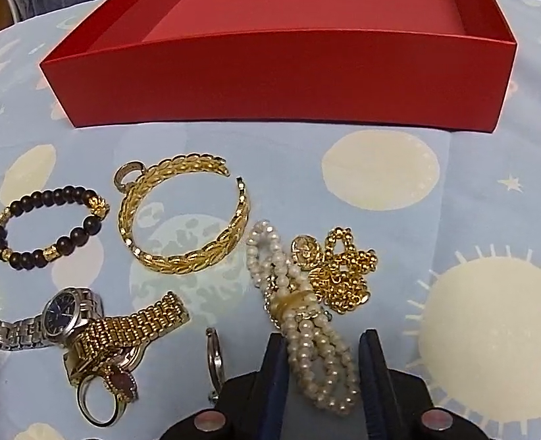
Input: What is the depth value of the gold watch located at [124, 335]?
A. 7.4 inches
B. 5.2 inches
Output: B
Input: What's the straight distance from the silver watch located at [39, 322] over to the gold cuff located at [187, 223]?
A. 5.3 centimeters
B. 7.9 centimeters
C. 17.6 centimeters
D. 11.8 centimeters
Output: B
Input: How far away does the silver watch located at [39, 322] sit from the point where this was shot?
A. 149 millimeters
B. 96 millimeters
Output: A
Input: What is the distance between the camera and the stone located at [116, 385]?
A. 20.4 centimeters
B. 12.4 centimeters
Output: B
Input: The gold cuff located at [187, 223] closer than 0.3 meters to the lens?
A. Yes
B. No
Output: A
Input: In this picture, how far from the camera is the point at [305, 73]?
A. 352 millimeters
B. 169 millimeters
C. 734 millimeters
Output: B
